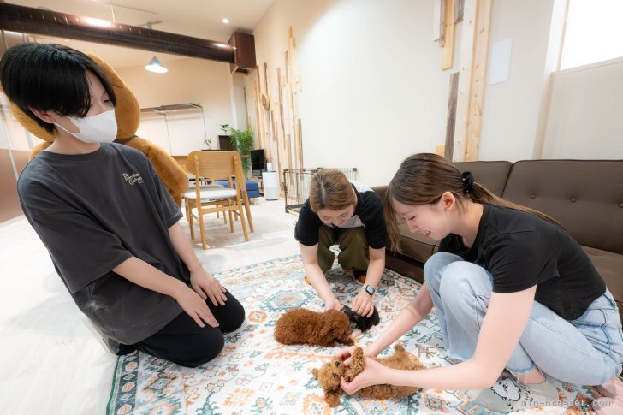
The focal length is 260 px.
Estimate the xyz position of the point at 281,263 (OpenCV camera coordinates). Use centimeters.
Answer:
(-23, 44, 201)

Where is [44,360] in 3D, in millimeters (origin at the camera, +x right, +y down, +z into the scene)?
(-1155, 662, 1109)

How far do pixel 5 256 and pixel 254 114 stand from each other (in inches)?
197

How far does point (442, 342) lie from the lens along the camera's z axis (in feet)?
3.52

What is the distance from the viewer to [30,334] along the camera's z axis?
1.29 m

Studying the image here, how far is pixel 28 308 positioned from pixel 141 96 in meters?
7.27

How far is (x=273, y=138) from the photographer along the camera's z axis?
17.8ft

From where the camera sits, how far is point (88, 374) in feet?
3.37

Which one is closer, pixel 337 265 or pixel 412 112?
pixel 337 265

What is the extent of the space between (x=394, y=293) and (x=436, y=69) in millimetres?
1767

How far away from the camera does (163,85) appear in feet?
22.8

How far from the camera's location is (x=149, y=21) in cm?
499

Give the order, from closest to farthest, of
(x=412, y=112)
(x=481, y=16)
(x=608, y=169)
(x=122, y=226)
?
(x=122, y=226) < (x=608, y=169) < (x=481, y=16) < (x=412, y=112)

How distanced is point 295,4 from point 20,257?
4.58m

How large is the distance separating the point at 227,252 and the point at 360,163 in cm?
181

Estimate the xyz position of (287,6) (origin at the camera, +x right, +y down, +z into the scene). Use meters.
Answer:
(-0.39, -3.23, 4.12)

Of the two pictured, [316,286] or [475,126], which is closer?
[316,286]

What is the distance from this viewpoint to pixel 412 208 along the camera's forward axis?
2.38ft

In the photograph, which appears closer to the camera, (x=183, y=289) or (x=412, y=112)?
(x=183, y=289)

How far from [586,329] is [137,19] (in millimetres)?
7040

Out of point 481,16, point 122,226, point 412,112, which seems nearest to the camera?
point 122,226

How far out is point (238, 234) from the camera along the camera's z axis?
2885mm

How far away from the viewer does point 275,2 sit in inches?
178
